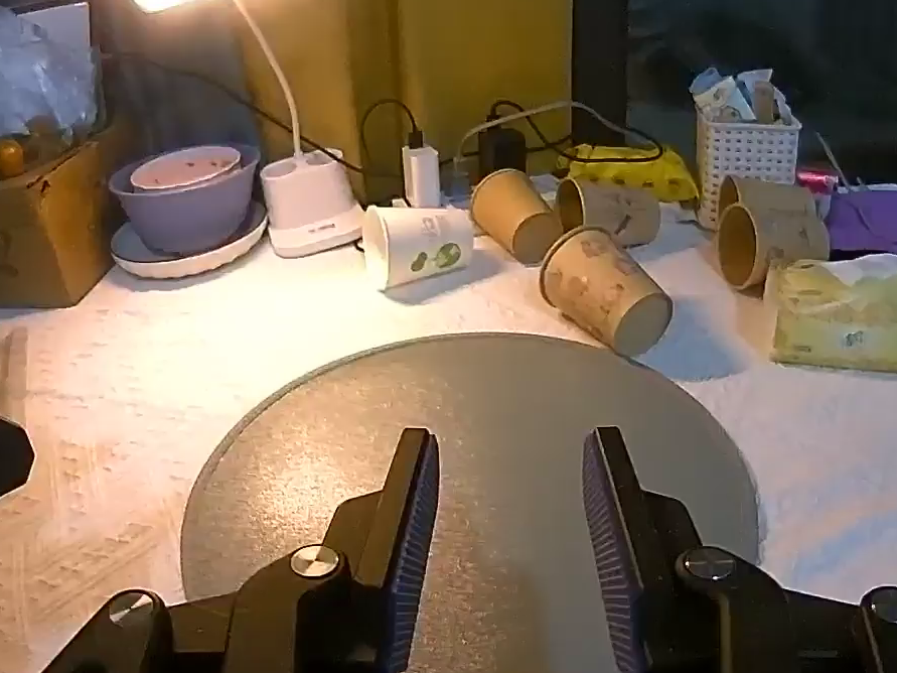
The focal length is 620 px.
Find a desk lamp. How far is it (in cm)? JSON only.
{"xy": [313, 212], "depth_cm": 63.0}
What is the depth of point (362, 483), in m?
0.332
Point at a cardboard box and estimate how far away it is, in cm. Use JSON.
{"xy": [27, 239], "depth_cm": 45.1}
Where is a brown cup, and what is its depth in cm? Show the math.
Pixel: (593, 280)
Opposite edges: (553, 243), (654, 344)
Apparent span = √((654 - 553)² + (344 - 243)²) = 143 px
Actual span ≈ 10.5 cm
Depth = focal length · actual span / apparent span = 620 · 10.5 / 143 = 45.5 cm
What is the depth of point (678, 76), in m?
0.740
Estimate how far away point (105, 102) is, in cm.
58.9
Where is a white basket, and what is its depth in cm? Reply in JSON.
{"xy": [727, 148], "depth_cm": 57.9}
